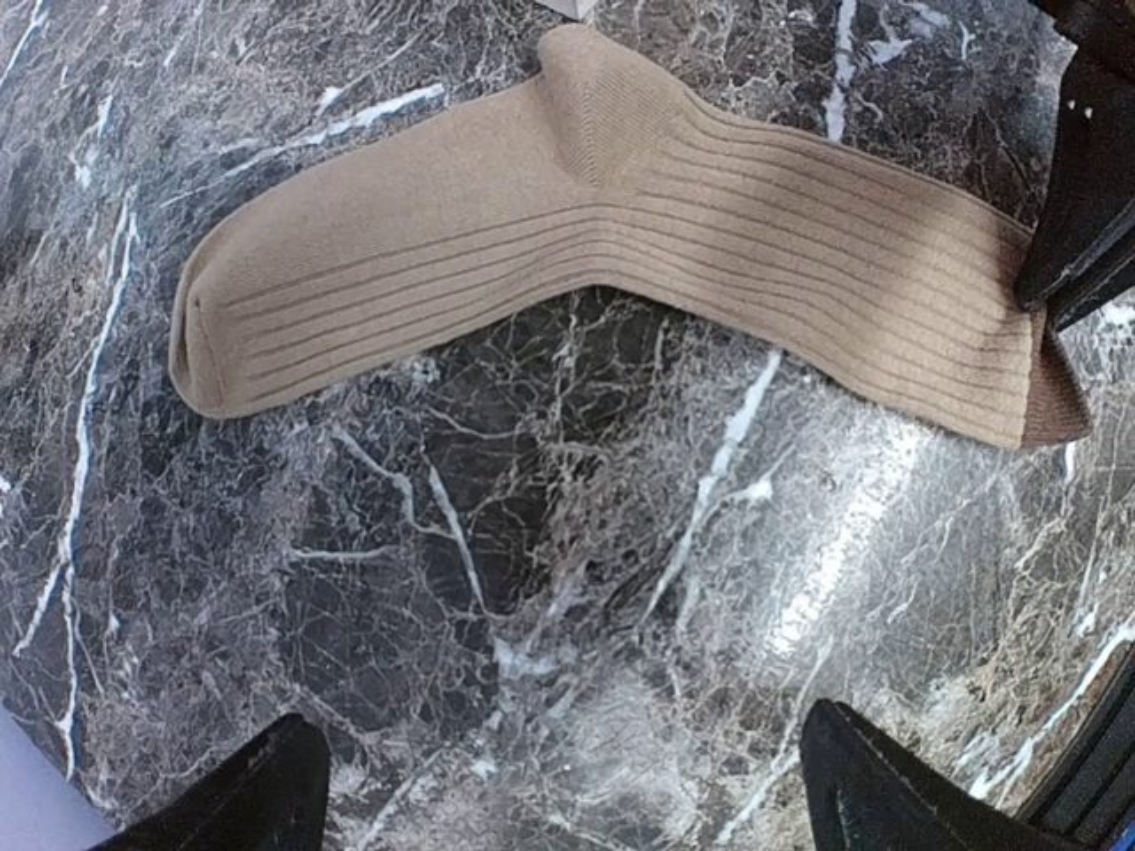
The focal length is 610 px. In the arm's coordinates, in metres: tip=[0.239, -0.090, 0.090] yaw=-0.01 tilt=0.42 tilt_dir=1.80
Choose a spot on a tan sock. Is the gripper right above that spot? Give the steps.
Tan sock: pixel (589, 176)
Where the gripper would land: (594, 610)
Offset right in the image ~ 0.001 m
Offset up in the image ~ 0.126 m
Image right, in the arm's axes = (cos(yaw), sin(yaw)) = (cos(-0.01), sin(-0.01)) = (1.000, -0.010)
Image up, in the arm's axes = (-sin(yaw), cos(yaw)) = (0.010, 1.000)
Move = offset right * image right + offset up * image up = 0.001 * (1.000, -0.010) + 0.126 * (0.010, 1.000) = (0.002, 0.126) m
Target = tip + move = (0.239, -0.090) + (0.002, 0.126) = (0.241, 0.036) m
Length of the move = sqrt(0.002**2 + 0.126**2) = 0.126 m
Lined up (within 0.02 m)? 0.126 >= 0.02, so no
